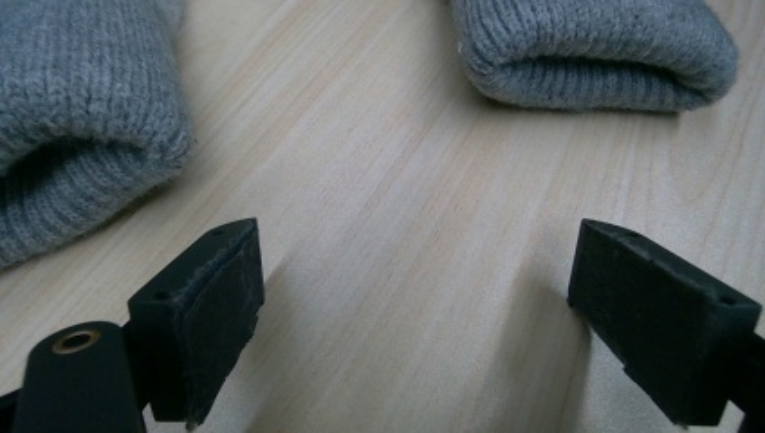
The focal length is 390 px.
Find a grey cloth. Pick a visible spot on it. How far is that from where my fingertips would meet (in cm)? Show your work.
Where the fingertips would meet: at (416, 242), depth ≈ 11.4 cm
Grey cloth: at (569, 55), depth ≈ 11.9 cm
Ahead = object depth - fingertip depth = 11.9 - 11.4 = 0.5 cm
Right of the fingertips ≈ 4.7 cm
Down from the fingertips ≈ -5.7 cm
Total distance = √(ahead² + right² + down²) = √(0.5² + 4.7² + (-5.7)²) = 7.4 cm
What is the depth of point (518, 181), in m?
0.125
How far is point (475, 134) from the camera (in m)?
0.133
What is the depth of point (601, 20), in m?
0.110
